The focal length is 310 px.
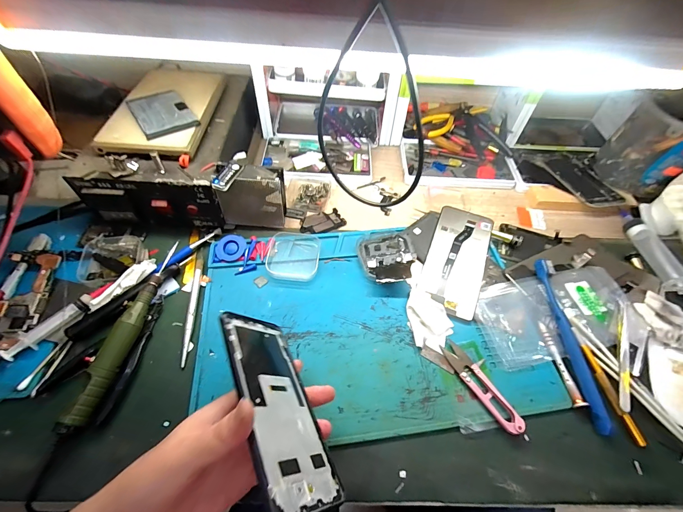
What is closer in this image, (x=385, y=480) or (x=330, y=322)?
(x=385, y=480)

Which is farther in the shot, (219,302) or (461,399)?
(219,302)

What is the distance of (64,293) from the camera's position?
34.1 cm

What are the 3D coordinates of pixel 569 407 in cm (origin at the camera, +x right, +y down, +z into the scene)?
(23.1, 15.3, 31.8)

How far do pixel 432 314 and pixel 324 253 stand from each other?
0.155m

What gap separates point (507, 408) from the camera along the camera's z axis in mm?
311

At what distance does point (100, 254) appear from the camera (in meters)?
0.395

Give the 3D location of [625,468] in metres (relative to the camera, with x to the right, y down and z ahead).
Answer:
(0.268, 0.200, 0.296)

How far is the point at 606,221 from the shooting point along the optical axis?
0.474 m

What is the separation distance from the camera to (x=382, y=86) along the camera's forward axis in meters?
0.493

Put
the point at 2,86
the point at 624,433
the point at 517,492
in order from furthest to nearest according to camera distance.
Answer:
the point at 624,433, the point at 517,492, the point at 2,86

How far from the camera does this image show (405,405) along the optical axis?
0.315m

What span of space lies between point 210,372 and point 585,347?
0.402 meters

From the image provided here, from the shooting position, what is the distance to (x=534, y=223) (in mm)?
472

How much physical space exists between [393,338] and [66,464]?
318mm

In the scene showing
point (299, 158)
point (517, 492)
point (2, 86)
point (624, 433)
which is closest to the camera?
point (2, 86)

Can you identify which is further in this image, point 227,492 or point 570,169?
point 570,169

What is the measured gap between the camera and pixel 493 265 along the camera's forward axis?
1.328ft

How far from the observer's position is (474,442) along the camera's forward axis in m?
0.300

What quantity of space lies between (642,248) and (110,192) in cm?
71.0

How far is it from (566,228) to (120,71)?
0.735 meters

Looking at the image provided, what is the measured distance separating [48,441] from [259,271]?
0.241 meters

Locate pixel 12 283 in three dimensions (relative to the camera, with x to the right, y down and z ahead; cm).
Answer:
(-37.8, 3.1, 36.2)
